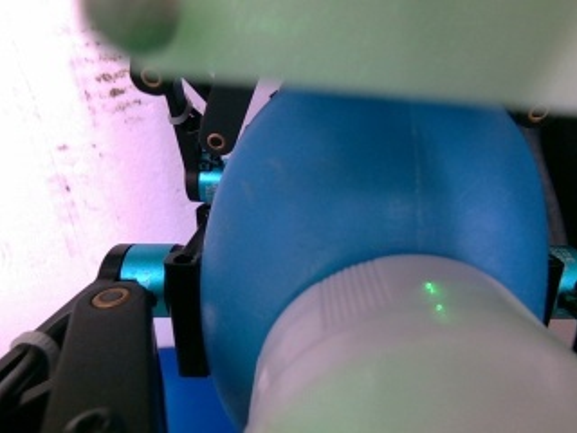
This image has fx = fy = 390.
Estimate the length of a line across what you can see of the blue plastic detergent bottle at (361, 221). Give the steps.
True size: about 7.8 cm
Edges: (202, 280), (532, 158)
Apparent size = sqrt((532 - 202)^2 + (280 - 158)^2) = 352 px
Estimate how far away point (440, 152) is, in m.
0.077
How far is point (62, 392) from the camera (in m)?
0.060
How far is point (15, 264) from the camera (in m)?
0.321
